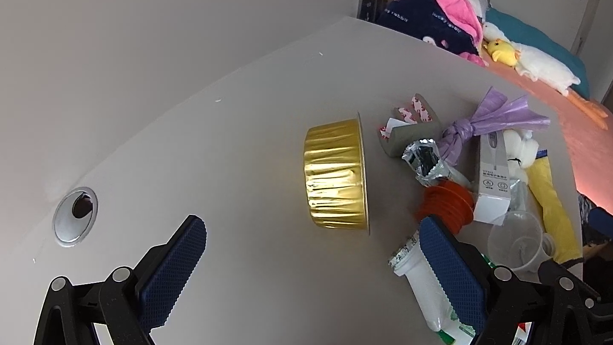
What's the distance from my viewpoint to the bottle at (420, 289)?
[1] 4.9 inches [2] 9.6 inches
[1] 4.9 inches
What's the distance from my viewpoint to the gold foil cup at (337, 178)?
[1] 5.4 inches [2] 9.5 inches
[1] 5.4 inches
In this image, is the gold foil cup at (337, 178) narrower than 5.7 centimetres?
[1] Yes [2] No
[1] Yes
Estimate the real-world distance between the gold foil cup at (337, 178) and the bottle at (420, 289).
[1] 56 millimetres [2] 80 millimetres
[2] 80 millimetres
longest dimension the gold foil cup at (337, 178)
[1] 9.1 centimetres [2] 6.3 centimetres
[2] 6.3 centimetres
